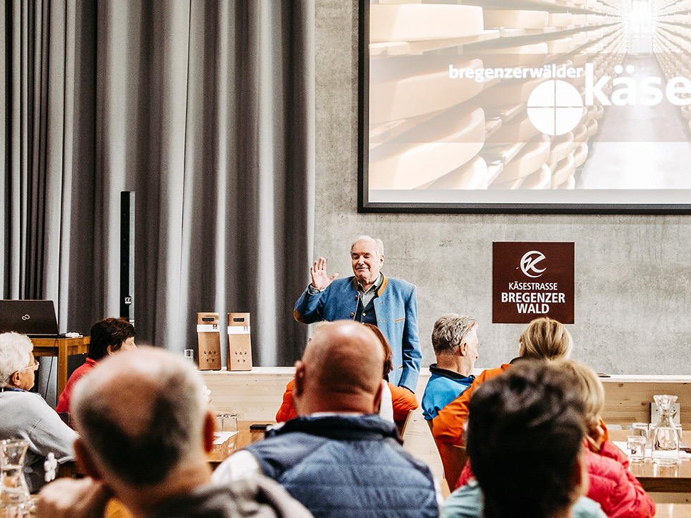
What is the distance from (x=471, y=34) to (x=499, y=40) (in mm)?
198

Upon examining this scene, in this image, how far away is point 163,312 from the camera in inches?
255

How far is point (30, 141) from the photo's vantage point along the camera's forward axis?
6628 mm

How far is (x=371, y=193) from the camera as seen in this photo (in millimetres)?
6495

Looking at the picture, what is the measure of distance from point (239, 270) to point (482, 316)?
1.75 metres

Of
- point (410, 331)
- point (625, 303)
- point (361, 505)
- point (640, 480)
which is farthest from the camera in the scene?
point (625, 303)

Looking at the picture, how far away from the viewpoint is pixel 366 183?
6482mm

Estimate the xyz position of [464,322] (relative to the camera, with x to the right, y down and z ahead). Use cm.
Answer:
(51, 27, 388)

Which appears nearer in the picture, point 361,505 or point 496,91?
point 361,505

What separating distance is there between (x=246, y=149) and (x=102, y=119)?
1.05 metres

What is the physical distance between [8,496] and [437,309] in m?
4.49

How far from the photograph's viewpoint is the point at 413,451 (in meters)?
6.48

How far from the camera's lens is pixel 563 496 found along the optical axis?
1.43 meters

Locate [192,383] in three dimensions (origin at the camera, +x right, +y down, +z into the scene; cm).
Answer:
(-23, 19, 139)

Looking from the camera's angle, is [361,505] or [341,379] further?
[341,379]

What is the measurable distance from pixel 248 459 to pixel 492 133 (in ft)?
16.0

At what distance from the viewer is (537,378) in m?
1.54

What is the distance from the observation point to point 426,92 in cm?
646

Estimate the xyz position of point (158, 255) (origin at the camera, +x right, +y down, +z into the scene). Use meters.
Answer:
(-1.32, -0.02, 6.55)

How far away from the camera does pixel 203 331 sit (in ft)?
20.1

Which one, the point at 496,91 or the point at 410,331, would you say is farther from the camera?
the point at 496,91

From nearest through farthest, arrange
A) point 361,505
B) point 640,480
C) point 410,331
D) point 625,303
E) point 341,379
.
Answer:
point 361,505, point 341,379, point 640,480, point 410,331, point 625,303

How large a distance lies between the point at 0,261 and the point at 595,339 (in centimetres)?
420
